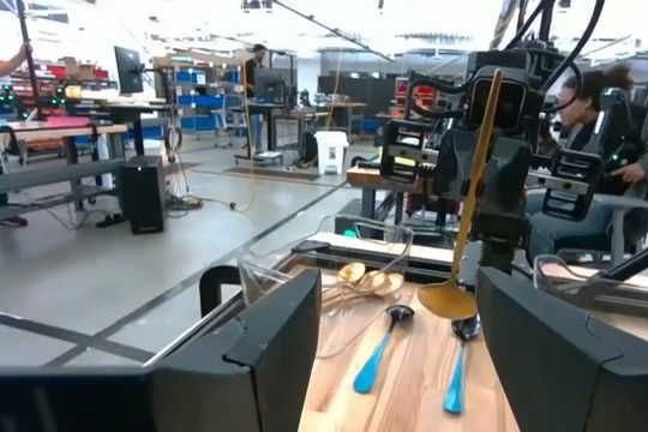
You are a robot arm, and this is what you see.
Q: For the next grasp on the all-gold spoon at <473, 192>, shift left or shift right?
A: right
Q: How far ahead of the fingertips, in the direction they point, is the all-gold spoon at <473, 192> (cm)?
A: 18.1 centimetres
